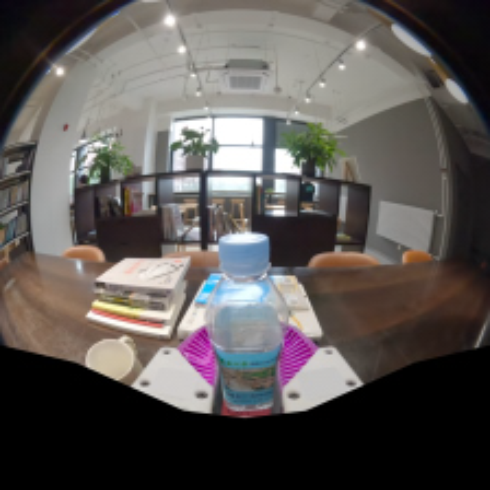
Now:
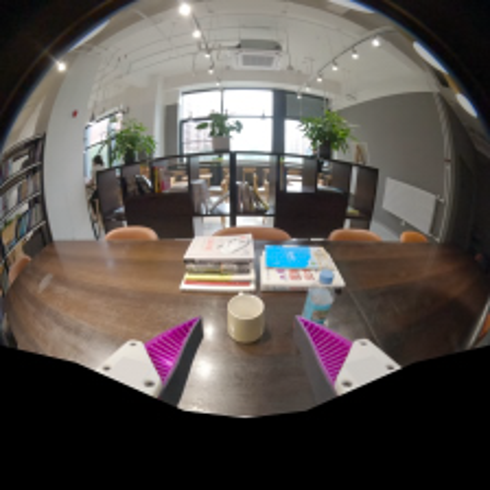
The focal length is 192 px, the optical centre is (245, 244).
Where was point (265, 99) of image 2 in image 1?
[256, 128]
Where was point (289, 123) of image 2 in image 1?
[279, 152]
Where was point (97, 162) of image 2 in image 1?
[82, 182]
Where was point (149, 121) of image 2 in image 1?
[140, 147]
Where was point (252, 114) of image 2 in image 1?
[241, 143]
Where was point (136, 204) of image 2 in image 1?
[106, 226]
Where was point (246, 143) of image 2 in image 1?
hidden
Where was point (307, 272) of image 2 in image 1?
hidden
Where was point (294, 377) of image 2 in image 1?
out of view
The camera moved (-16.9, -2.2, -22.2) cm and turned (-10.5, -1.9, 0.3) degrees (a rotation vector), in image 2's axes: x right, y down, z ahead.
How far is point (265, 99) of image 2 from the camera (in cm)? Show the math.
Match in image 1: (256, 128)
Lens distortion: too large to triangulate
Estimated depth ~ 477.6 cm
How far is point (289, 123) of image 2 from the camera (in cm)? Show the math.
Match in image 1: (279, 152)
Lens distortion: too large to triangulate
Estimated depth ~ 514.3 cm
